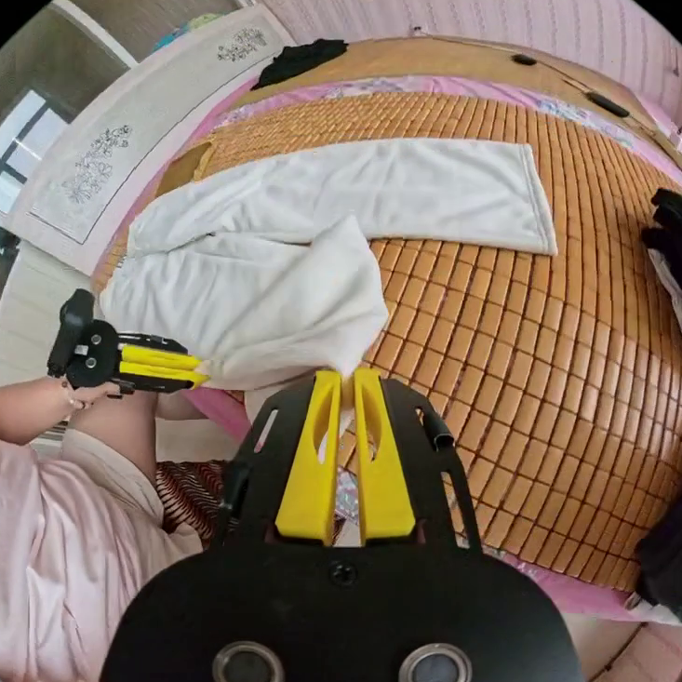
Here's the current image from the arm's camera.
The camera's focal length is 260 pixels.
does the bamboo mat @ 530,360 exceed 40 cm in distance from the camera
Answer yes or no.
No.
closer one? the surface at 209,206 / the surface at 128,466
The surface at 128,466.
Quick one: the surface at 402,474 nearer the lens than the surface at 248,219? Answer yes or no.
Yes.
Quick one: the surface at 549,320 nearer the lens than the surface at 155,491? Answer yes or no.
Yes.
